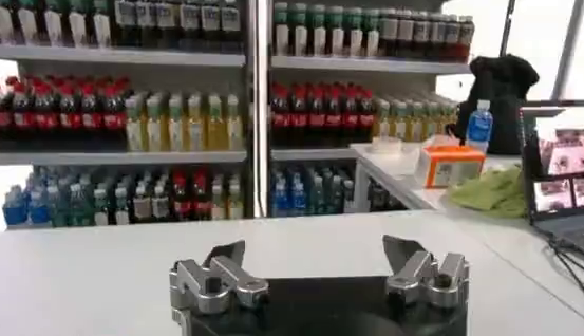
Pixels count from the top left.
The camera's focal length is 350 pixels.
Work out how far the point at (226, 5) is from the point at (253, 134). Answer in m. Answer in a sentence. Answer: The point at (226, 5) and the point at (253, 134) sit about 0.5 m from each other.
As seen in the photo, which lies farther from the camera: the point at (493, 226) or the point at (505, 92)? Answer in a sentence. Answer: Between the point at (493, 226) and the point at (505, 92), the one lying at greater depth is the point at (505, 92).
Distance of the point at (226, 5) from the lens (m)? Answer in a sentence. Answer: The estimated depth of the point at (226, 5) from the camera is 1.3 m.
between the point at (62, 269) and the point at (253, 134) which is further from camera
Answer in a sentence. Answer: Of the point at (62, 269) and the point at (253, 134), the one sitting further away is the point at (253, 134).
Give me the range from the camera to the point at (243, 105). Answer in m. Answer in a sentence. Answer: From the lens, the point at (243, 105) is about 1.4 m away.
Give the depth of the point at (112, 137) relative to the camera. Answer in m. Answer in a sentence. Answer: The point at (112, 137) is at a depth of 1.3 m.
